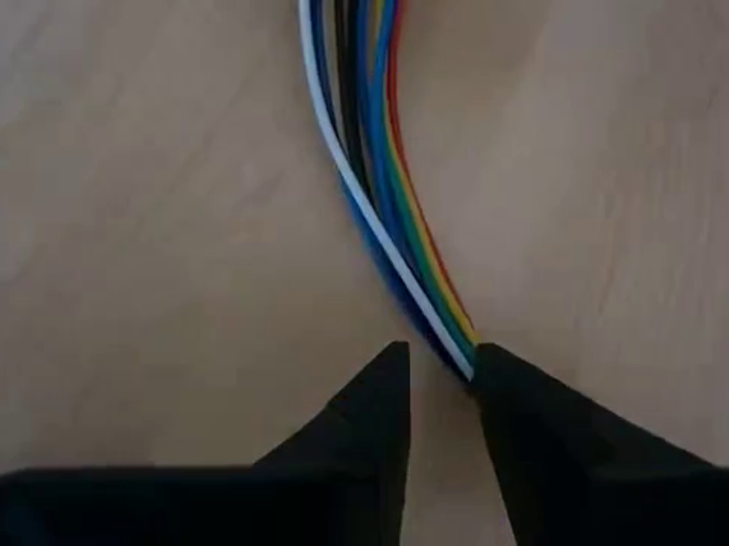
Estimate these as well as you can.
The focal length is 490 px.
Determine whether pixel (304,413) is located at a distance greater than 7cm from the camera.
Yes
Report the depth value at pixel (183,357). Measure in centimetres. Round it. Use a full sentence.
Looking through the camera, pixel (183,357) is about 12cm away.
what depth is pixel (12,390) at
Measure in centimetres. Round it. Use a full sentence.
Relative to the camera, pixel (12,390) sits at a depth of 12cm.
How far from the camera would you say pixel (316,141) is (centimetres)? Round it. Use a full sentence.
Along the camera's viewing axis, pixel (316,141) is 13cm out.
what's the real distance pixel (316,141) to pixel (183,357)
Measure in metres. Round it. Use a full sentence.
The actual distance between pixel (316,141) and pixel (183,357) is close to 0.06m.
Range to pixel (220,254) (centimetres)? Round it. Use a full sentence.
Seen from the camera, pixel (220,254) lies at a depth of 12cm.
